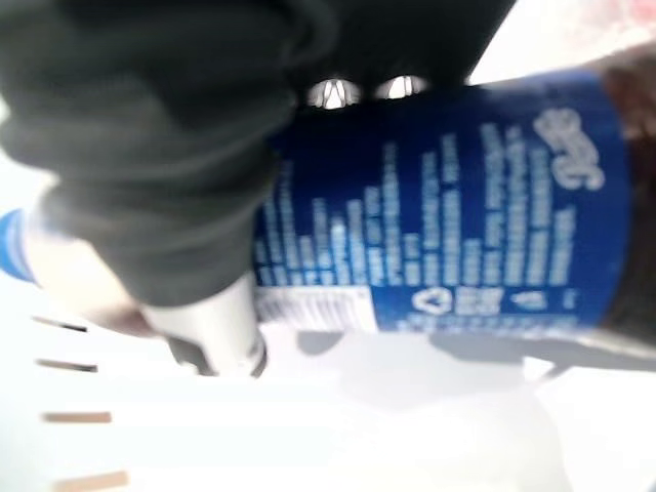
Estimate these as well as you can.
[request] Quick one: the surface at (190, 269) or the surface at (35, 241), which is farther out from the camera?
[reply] The surface at (35, 241).
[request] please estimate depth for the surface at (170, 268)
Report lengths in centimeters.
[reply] 6.5 centimetres.
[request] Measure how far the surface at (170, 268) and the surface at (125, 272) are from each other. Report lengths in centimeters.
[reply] 1.0 centimetres.
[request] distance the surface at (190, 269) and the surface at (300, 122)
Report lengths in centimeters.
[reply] 4.5 centimetres.
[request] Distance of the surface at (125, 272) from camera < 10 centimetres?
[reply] Yes.
